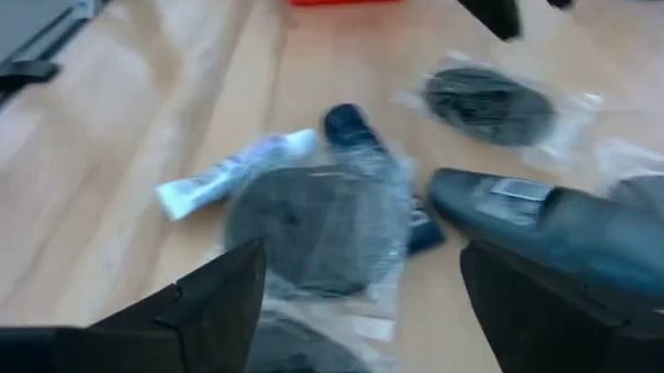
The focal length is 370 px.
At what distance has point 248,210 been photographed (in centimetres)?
20.2

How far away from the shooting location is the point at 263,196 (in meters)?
0.205

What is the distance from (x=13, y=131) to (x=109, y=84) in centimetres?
8.1

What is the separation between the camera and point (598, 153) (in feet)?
0.800

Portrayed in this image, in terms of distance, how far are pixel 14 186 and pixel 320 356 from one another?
23.4 centimetres

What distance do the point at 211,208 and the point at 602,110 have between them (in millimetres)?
281

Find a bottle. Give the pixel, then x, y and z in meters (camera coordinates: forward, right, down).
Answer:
(565, 232), at (0.161, 0.100, 0.020)

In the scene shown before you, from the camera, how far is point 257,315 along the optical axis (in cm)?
9.8

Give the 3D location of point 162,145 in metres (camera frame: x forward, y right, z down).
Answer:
(0.266, -0.121, -0.029)

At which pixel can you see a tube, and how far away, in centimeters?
[234,175], 21.8 centimeters

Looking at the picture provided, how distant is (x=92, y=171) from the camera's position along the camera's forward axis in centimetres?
25.1

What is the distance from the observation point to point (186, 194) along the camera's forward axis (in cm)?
21.1

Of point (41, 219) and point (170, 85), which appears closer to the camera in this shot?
point (41, 219)

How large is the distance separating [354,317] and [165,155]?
17.3cm

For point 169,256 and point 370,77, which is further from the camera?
point 370,77

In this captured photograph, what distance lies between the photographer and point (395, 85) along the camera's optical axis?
0.305 metres

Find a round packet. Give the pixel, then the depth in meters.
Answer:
(314,225), 0.196 meters

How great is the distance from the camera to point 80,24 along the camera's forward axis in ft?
1.358

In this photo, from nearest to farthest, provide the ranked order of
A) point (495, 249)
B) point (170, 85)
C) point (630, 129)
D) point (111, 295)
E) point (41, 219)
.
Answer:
point (495, 249)
point (111, 295)
point (41, 219)
point (630, 129)
point (170, 85)

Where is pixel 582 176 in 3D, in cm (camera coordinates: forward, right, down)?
(23.0, 15.3, -0.6)
